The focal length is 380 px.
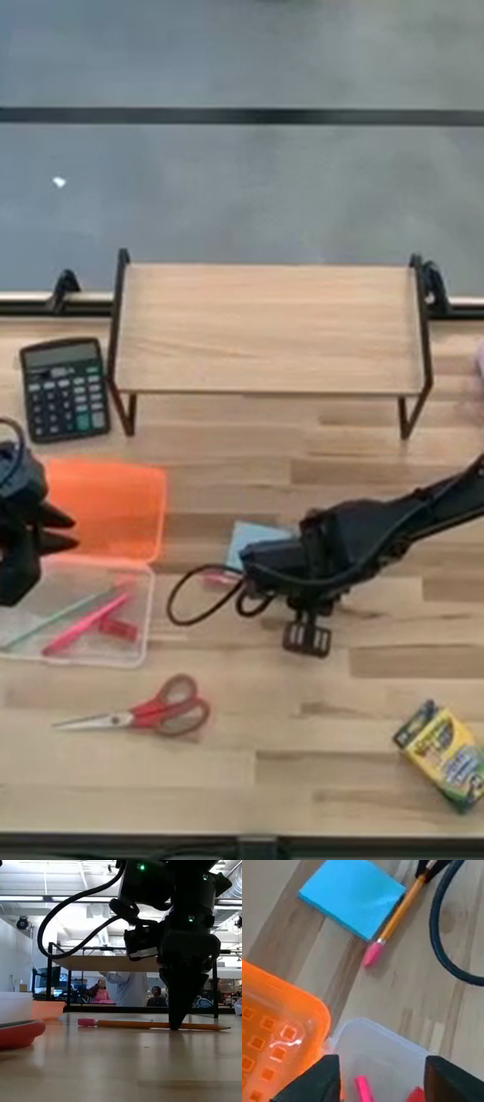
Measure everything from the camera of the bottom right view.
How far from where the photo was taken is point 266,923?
12.72 inches

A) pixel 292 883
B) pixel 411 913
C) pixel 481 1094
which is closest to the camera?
pixel 481 1094

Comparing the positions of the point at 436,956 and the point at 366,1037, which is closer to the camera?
the point at 366,1037

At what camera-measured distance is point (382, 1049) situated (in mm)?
282

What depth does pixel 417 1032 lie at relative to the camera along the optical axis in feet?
1.05

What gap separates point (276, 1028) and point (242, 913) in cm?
10.7

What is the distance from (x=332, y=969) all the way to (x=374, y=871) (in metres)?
0.12

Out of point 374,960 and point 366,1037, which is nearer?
point 366,1037

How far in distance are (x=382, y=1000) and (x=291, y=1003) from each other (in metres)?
0.08

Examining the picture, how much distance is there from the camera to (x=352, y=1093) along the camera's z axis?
0.28 meters

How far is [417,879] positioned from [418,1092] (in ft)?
0.70

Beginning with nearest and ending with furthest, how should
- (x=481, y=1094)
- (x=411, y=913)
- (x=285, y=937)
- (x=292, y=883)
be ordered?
(x=481, y=1094)
(x=285, y=937)
(x=292, y=883)
(x=411, y=913)

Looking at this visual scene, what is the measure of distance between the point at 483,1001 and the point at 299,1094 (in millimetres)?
305

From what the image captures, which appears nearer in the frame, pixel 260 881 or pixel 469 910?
pixel 260 881

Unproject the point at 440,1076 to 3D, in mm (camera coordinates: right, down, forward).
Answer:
(19, 23, 90)

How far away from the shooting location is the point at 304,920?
33.5cm

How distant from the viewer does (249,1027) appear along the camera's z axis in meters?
0.28

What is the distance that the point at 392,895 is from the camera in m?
0.37

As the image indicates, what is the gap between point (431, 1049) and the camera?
31.6 cm

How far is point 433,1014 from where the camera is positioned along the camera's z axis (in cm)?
33.2

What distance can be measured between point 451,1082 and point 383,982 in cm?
24.7

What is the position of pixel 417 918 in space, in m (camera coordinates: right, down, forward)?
(0.053, -0.061, 0.375)

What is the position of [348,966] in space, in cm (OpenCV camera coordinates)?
(-1.3, -1.3, 32.8)
